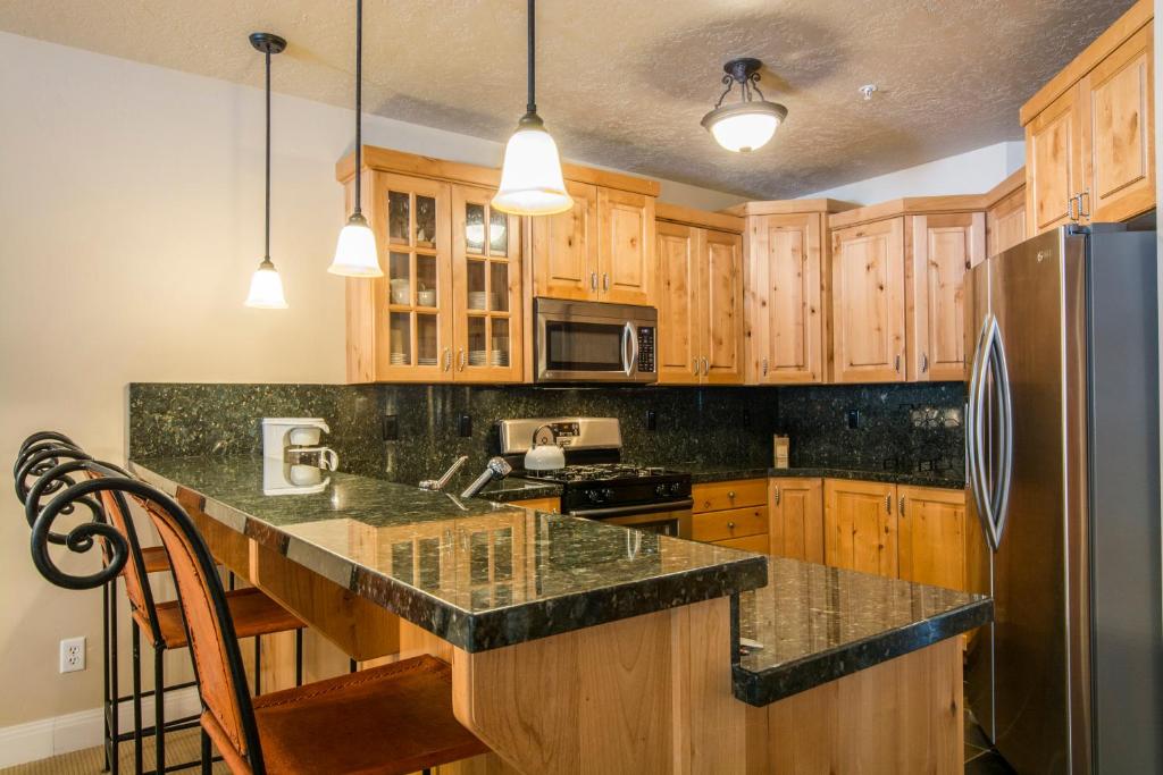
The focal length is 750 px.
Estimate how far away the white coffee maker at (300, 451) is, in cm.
291.4
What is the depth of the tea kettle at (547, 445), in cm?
347.0
